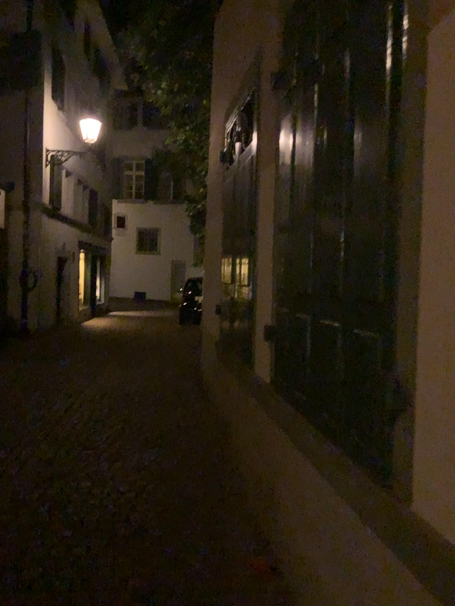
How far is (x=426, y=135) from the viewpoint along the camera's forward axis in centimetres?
137

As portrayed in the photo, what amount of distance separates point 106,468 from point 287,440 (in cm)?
187

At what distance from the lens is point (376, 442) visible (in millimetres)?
1644

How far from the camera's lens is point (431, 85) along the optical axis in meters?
1.33

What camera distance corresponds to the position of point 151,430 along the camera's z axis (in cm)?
478

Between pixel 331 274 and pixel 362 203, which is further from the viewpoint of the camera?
pixel 331 274

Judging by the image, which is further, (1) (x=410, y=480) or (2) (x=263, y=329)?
(2) (x=263, y=329)

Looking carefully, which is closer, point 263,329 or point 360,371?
point 360,371

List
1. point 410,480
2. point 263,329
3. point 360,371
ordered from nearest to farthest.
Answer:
point 410,480, point 360,371, point 263,329

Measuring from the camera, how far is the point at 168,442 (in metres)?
4.47

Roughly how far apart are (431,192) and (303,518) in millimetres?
1597

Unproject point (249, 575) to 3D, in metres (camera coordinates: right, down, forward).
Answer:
(0.11, 1.41, 2.55)

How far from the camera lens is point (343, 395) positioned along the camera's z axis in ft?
6.29

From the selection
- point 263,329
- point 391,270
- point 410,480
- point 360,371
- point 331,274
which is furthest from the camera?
point 263,329

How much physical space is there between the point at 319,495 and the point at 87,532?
157 cm

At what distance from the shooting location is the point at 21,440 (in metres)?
4.40

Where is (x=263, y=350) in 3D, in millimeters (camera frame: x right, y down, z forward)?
(229, 339, 3168)

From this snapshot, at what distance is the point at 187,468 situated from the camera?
3893 mm

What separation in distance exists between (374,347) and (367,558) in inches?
27.0

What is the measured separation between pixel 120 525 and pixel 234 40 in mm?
3988

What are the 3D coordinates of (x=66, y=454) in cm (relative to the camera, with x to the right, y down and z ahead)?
(-131, 129, 412)

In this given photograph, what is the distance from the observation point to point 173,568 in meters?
2.60

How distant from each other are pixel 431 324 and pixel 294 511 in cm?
146
